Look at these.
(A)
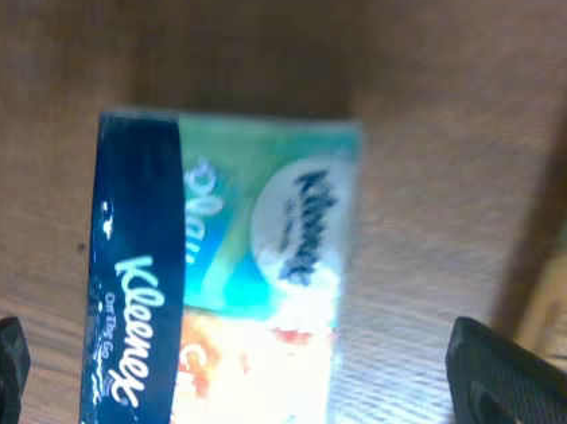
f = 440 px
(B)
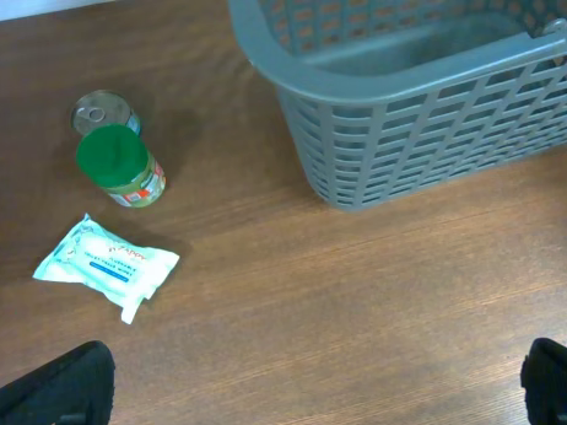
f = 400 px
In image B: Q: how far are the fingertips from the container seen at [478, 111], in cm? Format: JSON {"result_cm": 27.0}
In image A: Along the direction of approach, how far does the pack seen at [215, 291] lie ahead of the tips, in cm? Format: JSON {"result_cm": 2.3}
